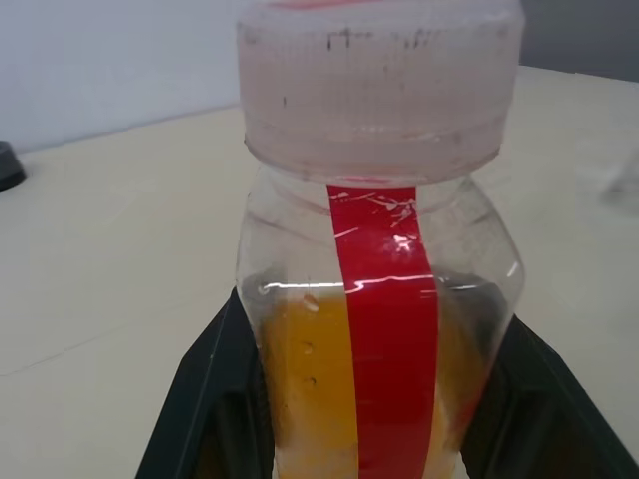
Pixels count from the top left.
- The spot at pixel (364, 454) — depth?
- Somewhere near 66 millimeters.
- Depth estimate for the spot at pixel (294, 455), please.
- The camera is 70 millimeters from the spot at pixel (294, 455).
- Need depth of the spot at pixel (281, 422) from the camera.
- I'd estimate 68 millimeters.
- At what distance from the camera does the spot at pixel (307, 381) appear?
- It's about 62 millimeters away.
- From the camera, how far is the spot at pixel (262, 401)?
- Close to 65 millimeters.
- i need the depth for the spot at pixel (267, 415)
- Looks like 67 millimeters.
